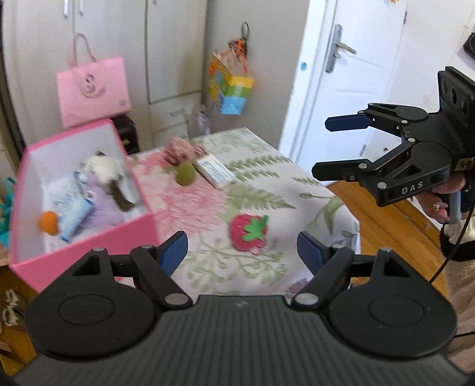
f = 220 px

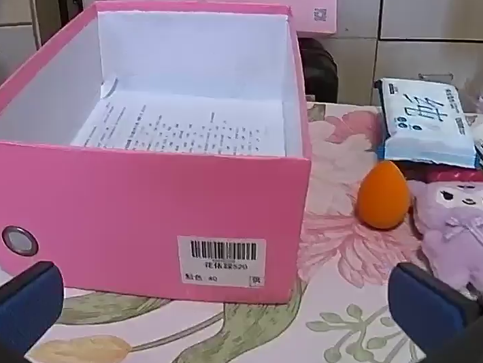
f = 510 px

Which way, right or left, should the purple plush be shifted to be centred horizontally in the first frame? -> right
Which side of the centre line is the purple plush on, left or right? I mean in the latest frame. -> right
